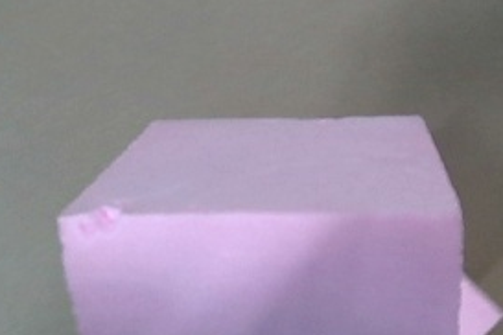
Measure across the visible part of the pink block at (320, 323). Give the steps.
Real span ≈ 6.1 cm
Endpoints: (78, 323), (457, 323)
Apparent span = 457 - 78 = 379 px
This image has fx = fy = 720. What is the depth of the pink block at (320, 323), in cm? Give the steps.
Distance = focal length * real span / apparent span = 720 * 6.1 / 379 = 11.6 cm
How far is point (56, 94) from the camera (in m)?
0.29
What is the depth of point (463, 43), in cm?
30.1
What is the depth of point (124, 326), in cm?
11.5
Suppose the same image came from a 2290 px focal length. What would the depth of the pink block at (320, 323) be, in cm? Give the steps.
Distance = focal length * real span / apparent span = 2290 * 6.1 / 379 = 36.9 cm
